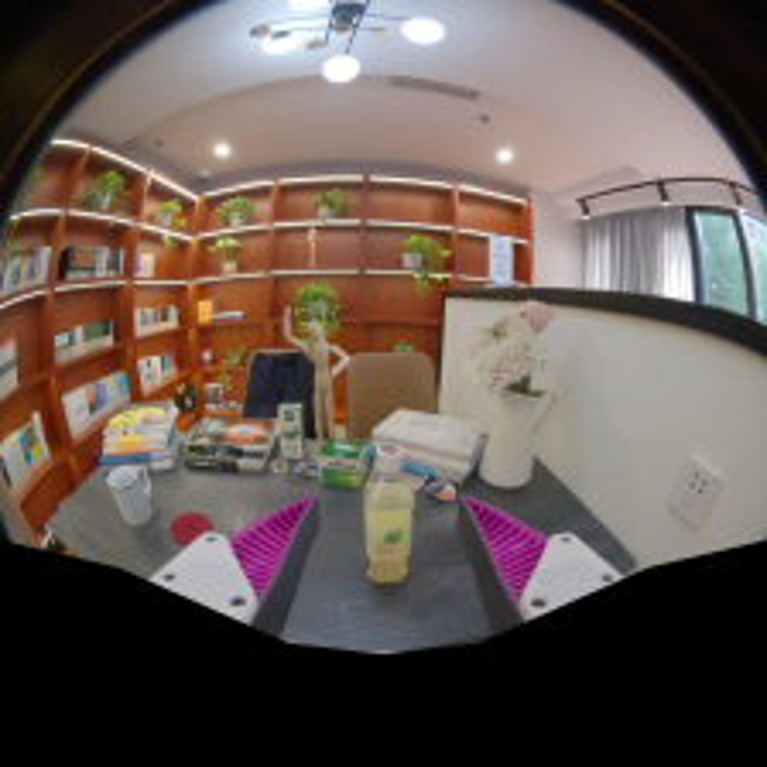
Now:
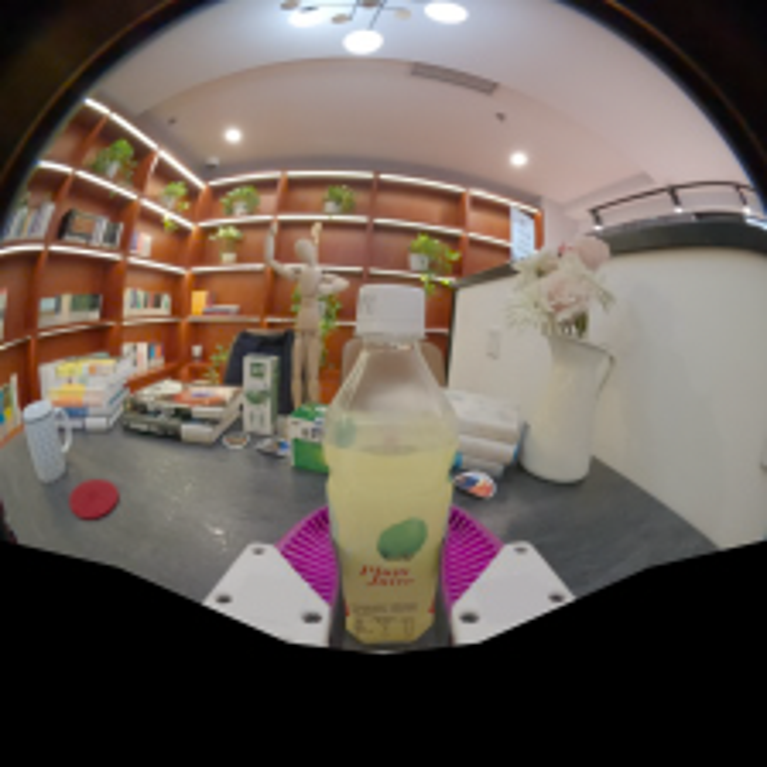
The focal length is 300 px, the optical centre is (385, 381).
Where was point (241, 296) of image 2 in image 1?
[245, 302]
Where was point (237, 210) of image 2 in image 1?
[234, 220]
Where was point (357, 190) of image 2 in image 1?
[349, 192]
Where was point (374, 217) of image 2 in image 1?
[367, 219]
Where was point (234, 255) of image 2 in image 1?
[234, 263]
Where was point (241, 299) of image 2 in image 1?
[245, 305]
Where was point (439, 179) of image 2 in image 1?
[428, 177]
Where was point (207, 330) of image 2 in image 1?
[214, 335]
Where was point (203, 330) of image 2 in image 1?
[211, 336]
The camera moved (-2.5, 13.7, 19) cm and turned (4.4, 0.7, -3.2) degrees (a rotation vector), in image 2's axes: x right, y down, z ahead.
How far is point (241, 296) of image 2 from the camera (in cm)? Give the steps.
Match in image 1: (245, 302)
Lens distortion: too large to triangulate
Depth ≈ 234.9 cm
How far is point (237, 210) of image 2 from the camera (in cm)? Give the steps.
Match in image 1: (234, 220)
Lens distortion: too large to triangulate
Depth ≈ 201.1 cm
